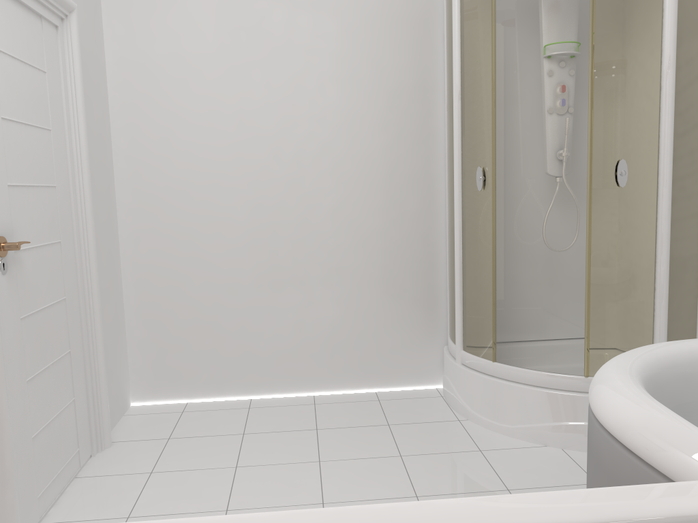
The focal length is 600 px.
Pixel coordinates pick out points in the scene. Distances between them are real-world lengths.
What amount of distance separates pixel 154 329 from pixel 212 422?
23.6 inches

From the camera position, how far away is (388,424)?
281cm

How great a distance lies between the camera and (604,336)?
7.93 ft

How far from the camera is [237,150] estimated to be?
307cm

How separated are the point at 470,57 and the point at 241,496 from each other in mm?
2037

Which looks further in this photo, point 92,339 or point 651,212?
point 92,339

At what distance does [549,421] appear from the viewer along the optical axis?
8.25ft

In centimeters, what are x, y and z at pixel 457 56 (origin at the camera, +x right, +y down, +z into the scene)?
(49, -93, 275)

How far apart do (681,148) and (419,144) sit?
1.24 metres

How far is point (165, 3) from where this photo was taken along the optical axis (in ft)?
9.72

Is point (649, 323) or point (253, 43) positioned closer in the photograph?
point (649, 323)

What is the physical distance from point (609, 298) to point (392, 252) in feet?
3.78

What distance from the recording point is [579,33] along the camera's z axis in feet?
10.3

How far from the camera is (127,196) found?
10.0 feet

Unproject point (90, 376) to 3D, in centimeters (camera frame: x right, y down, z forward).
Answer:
(-109, 49, 254)

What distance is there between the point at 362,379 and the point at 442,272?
0.72m

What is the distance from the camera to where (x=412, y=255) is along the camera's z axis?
10.5 feet

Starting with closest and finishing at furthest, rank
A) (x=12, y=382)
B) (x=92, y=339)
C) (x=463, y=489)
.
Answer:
(x=12, y=382), (x=463, y=489), (x=92, y=339)

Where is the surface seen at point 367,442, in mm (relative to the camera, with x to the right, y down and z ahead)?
(78, 785, 2612)

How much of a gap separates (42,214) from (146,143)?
0.97 m

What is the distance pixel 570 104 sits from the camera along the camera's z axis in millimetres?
2979

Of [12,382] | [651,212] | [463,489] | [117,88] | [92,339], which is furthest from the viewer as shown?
[117,88]
